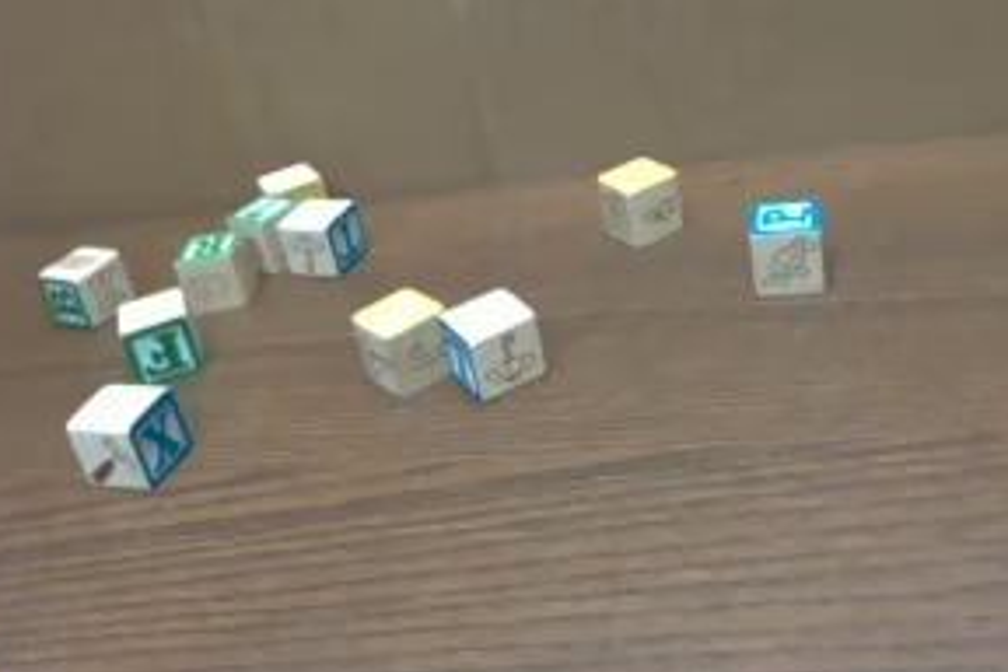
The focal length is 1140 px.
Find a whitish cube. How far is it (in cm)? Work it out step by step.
Location: (495, 355)
Edges: (448, 363), (536, 327)
Size in pixels = √((536 - 448)² + (363 - 327)²) = 95 px
Physical size ≈ 3.8 cm
Depth = focal length × physical size / size in pixels = 1140 × 3.8 / 95 = 45.6 cm
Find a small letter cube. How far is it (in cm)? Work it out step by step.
Location: (785, 218)
Edges: (787, 201), (787, 295)
Size in pixels = 295 - 201 = 94 px
Physical size ≈ 4.1 cm
Depth = focal length × physical size / size in pixels = 1140 × 4.1 / 94 = 49.7 cm
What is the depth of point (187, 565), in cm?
40.0
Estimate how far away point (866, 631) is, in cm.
31.9
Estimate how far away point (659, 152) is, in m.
0.64
